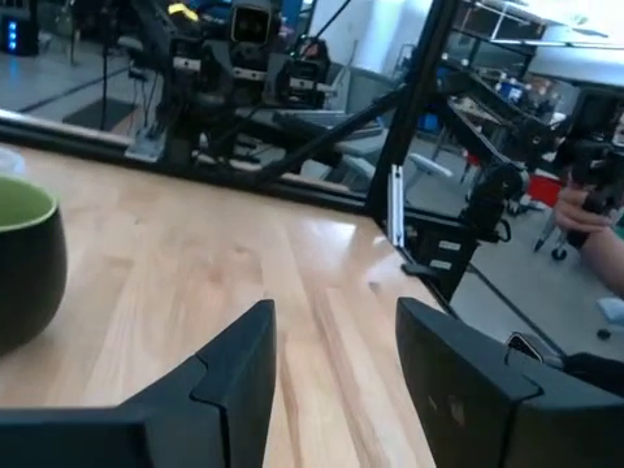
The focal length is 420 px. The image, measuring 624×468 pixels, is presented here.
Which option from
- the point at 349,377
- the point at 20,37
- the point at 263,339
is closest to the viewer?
the point at 263,339

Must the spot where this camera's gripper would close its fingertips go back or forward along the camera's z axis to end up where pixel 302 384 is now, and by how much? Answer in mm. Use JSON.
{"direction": "forward", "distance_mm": 227}

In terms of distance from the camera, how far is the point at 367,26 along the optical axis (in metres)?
4.060

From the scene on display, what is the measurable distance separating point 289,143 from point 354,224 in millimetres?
383

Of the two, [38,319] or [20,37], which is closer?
[38,319]

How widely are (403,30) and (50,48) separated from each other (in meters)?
4.149

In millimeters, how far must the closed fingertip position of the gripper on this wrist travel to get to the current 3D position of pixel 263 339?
31

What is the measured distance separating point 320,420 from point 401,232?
17.54 inches

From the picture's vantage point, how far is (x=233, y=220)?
0.592 metres

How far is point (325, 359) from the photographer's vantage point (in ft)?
1.225

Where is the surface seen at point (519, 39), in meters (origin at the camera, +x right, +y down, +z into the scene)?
(2.039, -1.915, 4.222)

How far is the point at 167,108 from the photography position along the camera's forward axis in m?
0.659

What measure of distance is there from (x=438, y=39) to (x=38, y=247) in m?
0.634

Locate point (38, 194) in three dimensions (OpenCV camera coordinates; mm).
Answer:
(-193, -28, 286)

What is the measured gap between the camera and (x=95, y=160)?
64.8 centimetres

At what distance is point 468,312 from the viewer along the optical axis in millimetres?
2460

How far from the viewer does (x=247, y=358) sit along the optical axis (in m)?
0.072

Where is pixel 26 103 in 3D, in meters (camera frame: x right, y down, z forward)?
(-2.610, -1.194, 3.717)

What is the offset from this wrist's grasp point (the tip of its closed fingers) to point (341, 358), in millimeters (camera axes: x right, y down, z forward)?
(21, 92, 272)

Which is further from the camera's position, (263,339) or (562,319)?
(562,319)

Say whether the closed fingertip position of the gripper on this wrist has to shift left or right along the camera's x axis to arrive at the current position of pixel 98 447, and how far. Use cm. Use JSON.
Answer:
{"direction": "left", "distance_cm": 2.4}

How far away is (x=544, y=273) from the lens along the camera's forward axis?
3.466m

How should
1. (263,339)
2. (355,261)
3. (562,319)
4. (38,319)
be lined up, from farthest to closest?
(562,319), (355,261), (38,319), (263,339)

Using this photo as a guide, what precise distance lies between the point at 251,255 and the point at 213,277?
7.7cm

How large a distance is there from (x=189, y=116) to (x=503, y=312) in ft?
8.048

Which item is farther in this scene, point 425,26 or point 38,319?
point 425,26

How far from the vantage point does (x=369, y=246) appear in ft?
2.131
